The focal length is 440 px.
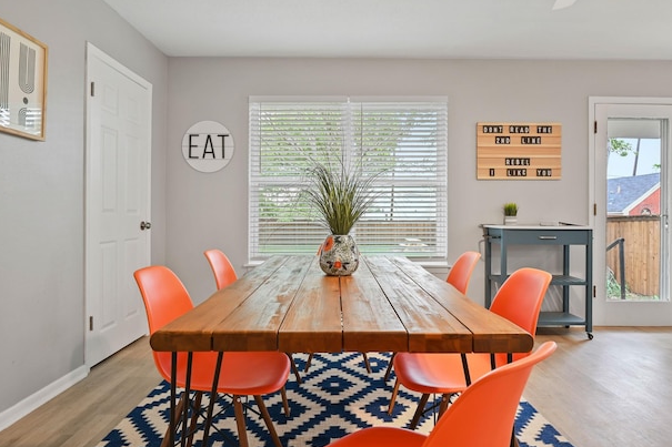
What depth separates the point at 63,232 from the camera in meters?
2.63

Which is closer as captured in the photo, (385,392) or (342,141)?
(385,392)

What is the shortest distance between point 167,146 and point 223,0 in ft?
5.30

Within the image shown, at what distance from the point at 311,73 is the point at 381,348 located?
357 centimetres

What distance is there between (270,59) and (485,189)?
2.40 meters

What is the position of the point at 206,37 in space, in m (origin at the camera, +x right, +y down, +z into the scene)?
(-1.09, -1.57, 3.69)

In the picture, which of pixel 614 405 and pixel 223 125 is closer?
pixel 614 405

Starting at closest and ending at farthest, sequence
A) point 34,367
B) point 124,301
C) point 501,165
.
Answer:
point 34,367 < point 124,301 < point 501,165

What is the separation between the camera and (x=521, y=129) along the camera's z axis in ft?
13.6

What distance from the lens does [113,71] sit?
3233 millimetres

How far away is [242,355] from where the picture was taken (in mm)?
1849

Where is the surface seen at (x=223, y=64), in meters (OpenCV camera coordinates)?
(-1.07, -1.51, 4.17)

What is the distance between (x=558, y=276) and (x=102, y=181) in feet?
12.8

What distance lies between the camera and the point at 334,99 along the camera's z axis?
4.14 meters

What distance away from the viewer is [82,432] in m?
2.09

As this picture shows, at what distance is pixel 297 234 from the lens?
4212 millimetres

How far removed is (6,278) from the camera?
2170 millimetres

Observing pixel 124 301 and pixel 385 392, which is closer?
pixel 385 392

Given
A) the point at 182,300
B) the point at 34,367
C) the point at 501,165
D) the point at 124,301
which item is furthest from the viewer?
the point at 501,165

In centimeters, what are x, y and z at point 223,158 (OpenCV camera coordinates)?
(-106, -62, 416)

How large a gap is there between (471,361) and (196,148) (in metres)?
3.31

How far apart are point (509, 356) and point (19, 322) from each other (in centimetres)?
237

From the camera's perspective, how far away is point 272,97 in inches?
163
